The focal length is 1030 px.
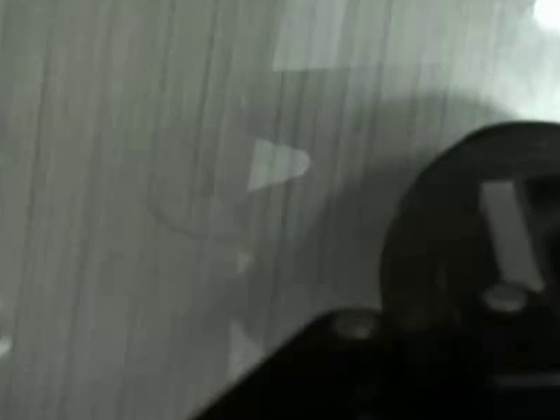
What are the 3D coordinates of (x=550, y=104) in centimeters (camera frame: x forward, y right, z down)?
(23.4, 6.3, -2.5)

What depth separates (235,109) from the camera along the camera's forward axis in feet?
0.756

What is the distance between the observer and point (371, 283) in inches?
9.38

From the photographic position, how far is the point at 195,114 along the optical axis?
0.755 feet

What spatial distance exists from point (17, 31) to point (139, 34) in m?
0.025

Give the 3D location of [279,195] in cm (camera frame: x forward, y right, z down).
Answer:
(23.4, 0.0, -0.4)

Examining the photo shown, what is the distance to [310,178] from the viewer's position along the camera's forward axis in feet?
0.767

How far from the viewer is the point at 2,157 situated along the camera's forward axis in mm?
230

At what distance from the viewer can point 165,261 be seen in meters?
0.235

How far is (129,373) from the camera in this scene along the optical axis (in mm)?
239

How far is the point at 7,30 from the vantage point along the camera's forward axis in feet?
0.740

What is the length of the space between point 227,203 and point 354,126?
3.3 centimetres

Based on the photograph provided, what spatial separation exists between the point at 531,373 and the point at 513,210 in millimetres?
50

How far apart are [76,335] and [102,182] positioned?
35 mm

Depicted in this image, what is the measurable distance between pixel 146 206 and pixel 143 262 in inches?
0.50

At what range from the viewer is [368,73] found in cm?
23.0

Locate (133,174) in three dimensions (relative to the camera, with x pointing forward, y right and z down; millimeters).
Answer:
(232, -32, -8)

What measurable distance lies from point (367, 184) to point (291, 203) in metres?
0.018
